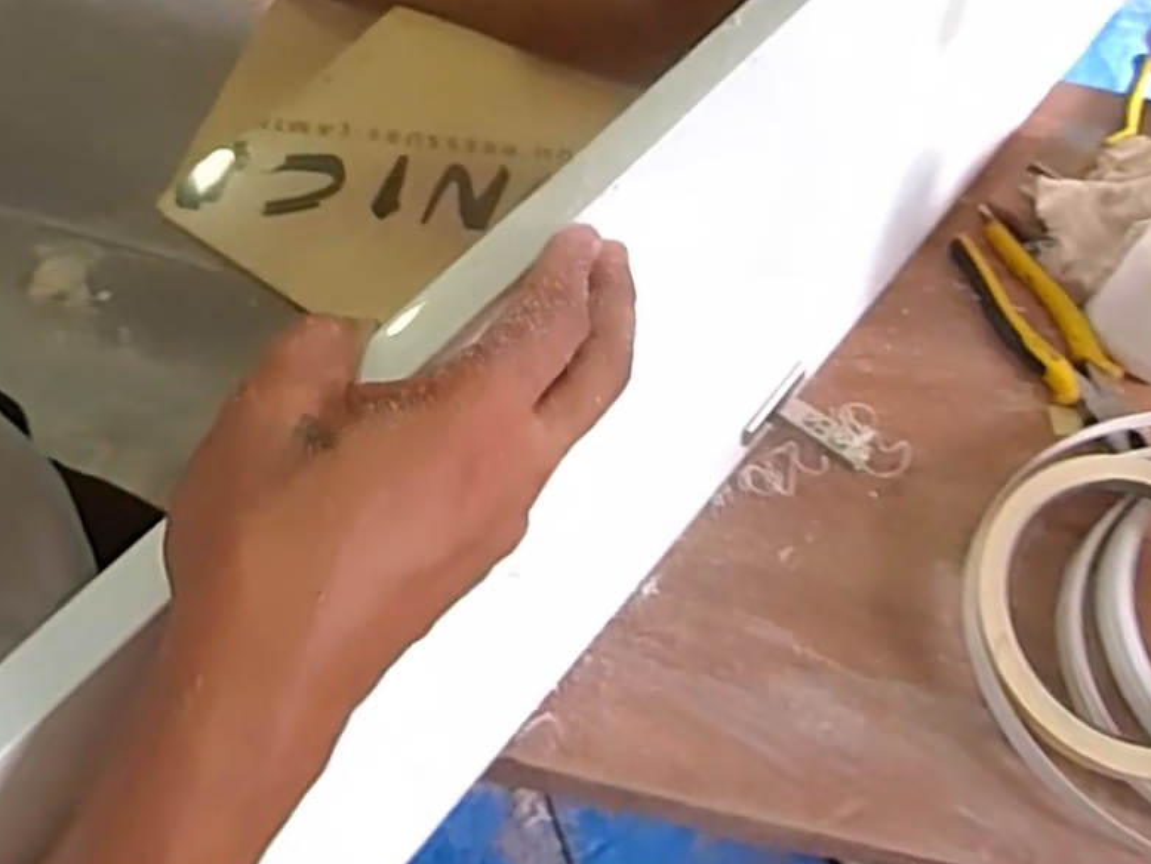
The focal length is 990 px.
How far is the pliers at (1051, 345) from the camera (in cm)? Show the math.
Edges: (983, 213), (1112, 417)
Physical span across the view ≈ 17.4 cm
Span in the image = sqrt((1112 - 983)^2 + (417 - 213)^2) = 241 px
Distance = focal length * physical span / span in the image = 990 * 17.4 / 241 = 71.5 cm
